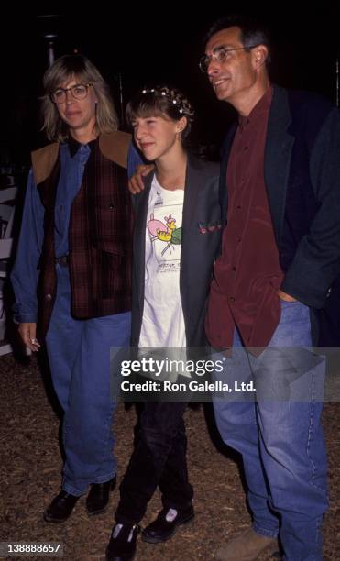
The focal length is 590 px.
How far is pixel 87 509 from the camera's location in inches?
131

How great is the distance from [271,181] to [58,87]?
1.31 meters

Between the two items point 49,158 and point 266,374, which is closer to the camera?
point 266,374

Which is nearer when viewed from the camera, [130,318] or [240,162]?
[240,162]

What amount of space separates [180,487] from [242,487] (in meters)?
0.61

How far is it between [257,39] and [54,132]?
48.2 inches

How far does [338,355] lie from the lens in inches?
102

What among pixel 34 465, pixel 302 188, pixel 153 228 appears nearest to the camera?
pixel 302 188

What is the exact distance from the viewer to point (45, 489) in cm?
363

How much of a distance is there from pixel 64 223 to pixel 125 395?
4.54 feet

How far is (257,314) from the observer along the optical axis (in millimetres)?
2354

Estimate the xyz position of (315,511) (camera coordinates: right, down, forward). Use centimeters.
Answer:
(60, 95, 241)

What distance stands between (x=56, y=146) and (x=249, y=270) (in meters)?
1.33

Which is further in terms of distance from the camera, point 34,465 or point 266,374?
point 34,465

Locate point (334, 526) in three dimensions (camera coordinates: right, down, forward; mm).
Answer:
(862, 1286, 3076)

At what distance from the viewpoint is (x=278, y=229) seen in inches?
91.2

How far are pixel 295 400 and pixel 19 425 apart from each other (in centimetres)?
283

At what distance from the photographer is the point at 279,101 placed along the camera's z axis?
2.36 m

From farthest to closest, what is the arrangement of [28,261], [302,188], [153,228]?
[28,261] → [153,228] → [302,188]

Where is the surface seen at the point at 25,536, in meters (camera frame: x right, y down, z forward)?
(-0.78, 1.38, 3.16)

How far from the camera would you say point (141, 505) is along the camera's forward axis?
282 cm

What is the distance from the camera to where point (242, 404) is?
2.73 metres

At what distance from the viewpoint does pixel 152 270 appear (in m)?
2.74
